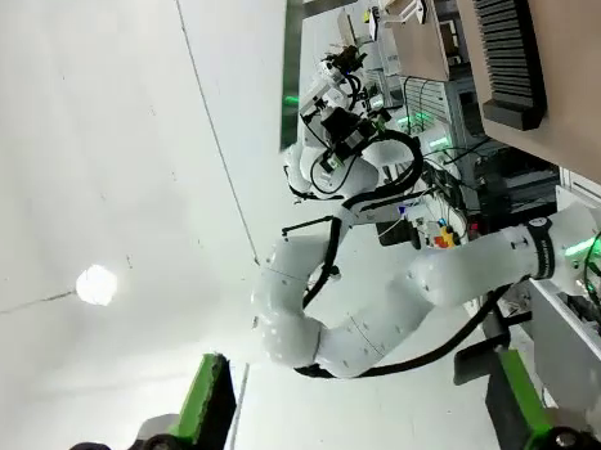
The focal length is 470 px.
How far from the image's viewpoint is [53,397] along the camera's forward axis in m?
4.49

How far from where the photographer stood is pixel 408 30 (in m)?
2.08

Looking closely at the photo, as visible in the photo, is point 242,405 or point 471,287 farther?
point 242,405

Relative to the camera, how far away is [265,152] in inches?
215.07

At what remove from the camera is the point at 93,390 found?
4517 millimetres

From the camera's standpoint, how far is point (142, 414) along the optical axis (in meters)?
3.96

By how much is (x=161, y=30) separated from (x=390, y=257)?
12.696 feet

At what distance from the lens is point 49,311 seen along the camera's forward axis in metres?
5.41

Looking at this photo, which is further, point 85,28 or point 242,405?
point 85,28

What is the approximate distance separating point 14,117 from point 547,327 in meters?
5.90

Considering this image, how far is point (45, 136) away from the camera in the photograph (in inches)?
197.81

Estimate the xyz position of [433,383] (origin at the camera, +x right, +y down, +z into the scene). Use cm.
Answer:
(105.2, 128.9, 347.6)

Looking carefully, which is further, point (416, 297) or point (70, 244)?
point (70, 244)

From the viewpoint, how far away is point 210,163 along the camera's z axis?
5.45 m

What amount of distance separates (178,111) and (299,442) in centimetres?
379.6

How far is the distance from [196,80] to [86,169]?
5.679 ft

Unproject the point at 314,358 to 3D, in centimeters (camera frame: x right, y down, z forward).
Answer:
(2.6, 27.5, 92.8)

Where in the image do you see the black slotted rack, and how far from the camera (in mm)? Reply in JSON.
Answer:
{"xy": [497, 13], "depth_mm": 658}
